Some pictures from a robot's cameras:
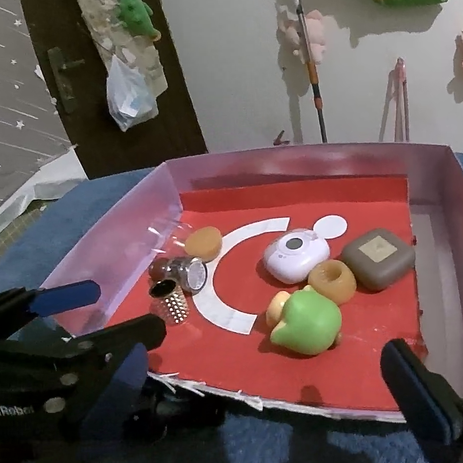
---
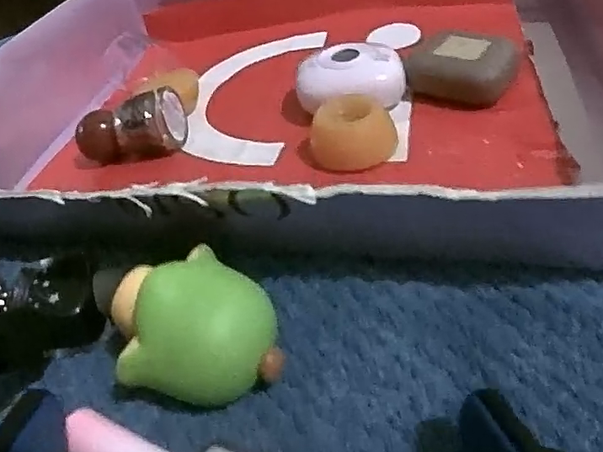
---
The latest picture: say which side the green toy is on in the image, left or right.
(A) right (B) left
(B) left
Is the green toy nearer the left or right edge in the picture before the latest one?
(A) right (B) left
(A) right
